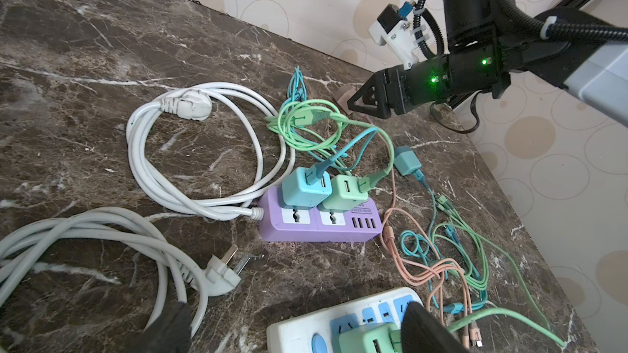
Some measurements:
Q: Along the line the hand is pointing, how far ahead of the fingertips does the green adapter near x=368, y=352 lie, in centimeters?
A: 5.5 cm
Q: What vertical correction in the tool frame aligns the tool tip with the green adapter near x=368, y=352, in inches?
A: 4.5 in down
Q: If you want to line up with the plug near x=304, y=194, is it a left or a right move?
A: right
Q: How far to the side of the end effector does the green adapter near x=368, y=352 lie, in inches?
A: 2.3 in to the right
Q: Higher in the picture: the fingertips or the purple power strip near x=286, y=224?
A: the purple power strip near x=286, y=224
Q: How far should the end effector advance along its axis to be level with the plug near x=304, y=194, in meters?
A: 0.151 m
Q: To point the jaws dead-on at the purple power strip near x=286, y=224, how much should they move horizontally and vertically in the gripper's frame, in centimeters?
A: 0.5 cm to the left, 7.9 cm down
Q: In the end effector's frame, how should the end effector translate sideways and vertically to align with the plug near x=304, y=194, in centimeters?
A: 1.2 cm to the right, 4.2 cm down
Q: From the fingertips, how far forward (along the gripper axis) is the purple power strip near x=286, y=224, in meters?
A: 0.155 m
